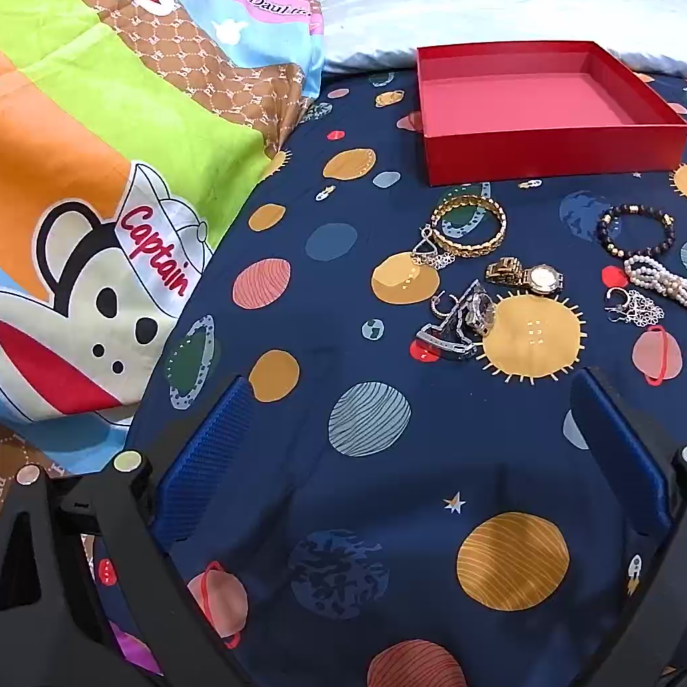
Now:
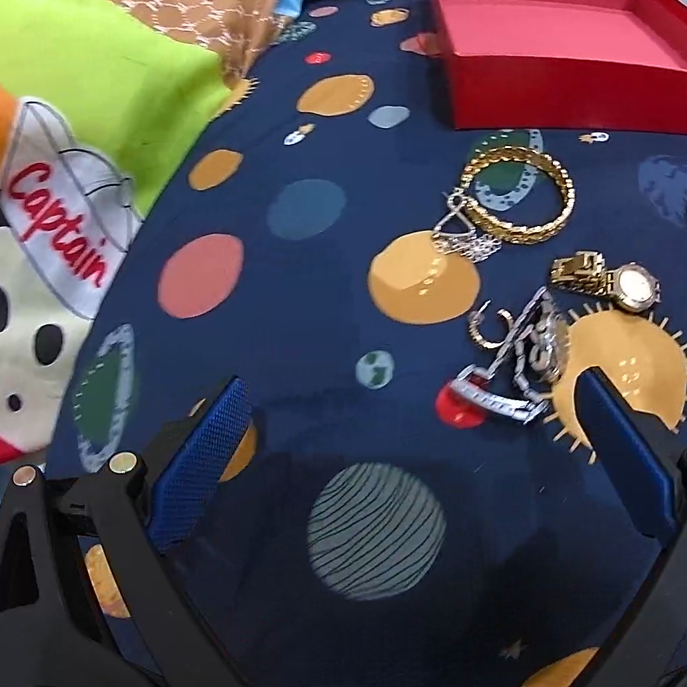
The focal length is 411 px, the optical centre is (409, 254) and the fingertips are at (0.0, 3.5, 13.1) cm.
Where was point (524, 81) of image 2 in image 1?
[478, 150]
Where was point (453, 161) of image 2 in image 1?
[427, 207]
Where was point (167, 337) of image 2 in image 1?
[239, 321]
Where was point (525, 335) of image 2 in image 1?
[463, 307]
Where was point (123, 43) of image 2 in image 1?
[193, 123]
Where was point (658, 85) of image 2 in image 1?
[582, 141]
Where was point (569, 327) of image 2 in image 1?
[496, 304]
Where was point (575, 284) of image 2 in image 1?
[500, 278]
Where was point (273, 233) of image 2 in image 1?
[309, 256]
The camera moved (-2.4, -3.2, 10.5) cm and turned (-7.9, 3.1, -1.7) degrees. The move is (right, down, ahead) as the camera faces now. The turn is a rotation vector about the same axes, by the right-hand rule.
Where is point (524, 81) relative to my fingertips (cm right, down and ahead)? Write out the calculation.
Match in image 1: (478, 150)
Lens distortion: too large to triangulate
Depth by eye ≈ 20.2 cm
Right of the camera ≈ 6.2 cm
Down from the camera ≈ -9.4 cm
From the fingertips = (right, down, depth) − fingertips = (6.2, -9.4, 20.2) − (0.0, 3.5, 13.1) = (6.2, -12.9, 7.1) cm
Between the fingers? no
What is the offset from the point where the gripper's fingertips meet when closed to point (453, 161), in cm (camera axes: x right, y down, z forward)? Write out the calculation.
Match in image 1: (427, 207)
Lens distortion: small
Without the rotation = (427, 207) rotated by (7.9, -3.1, 1.7) degrees = (407, 149)
Parallax in x = 407 − 453 = -46 px
Pixels from centre = 407 − 409 = -2 px
Depth = (focal length × move right − pixels from centre × move ahead) / parallax = (411 × (-2.4) − (-2) × 10.5) / (-46) = (-986.4 − (-21)) / (-46) = -965.4 / (-46) = 21.0 cm
Right of the camera ≈ 2.3 cm
Down from the camera ≈ -4.9 cm
From the fingertips = (right, down, depth) − fingertips = (2.3, -4.9, 21.0) − (0.0, 3.5, 13.1) = (2.3, -8.4, 7.9) cm
Between the fingers? no
